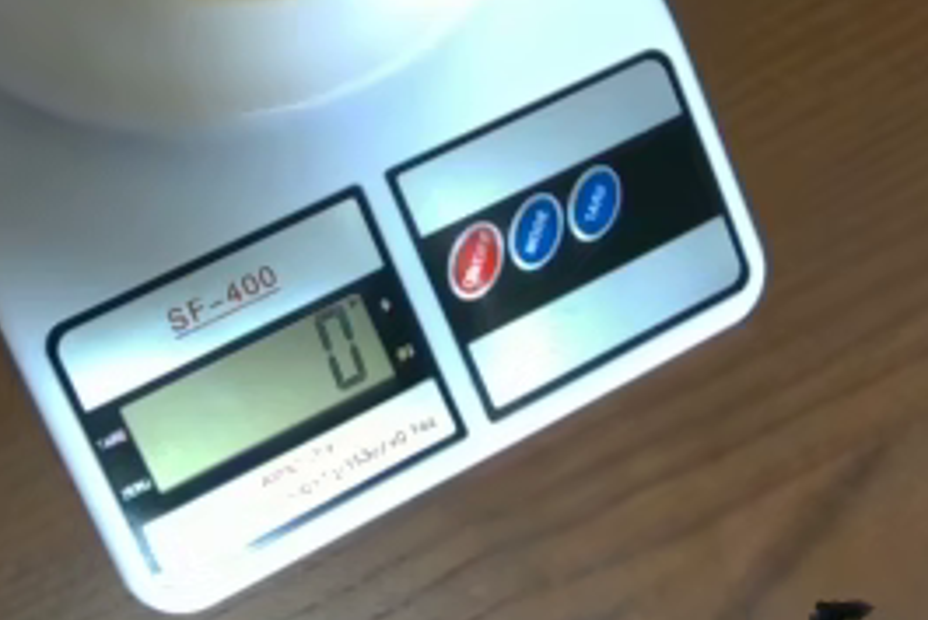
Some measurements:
Q: will need to grip the display near (316, 362), how wide is it
Report lengths in mm. Leave out the unit.
A: 18
Q: The display near (316, 362), length end to end, in mm? Leave out the unit.
A: 51
Q: Checking: how far is the display near (316, 362) from the scale near (348, 215), in mm? Leave out the unit.
A: 29
Q: Say the depth of the scale near (348, 215). Report lengths in mm. Leave out the unit.
A: 224
Q: Can you tell how far the display near (316, 362) is from the camera, in mm? Leave out the unit.
A: 223
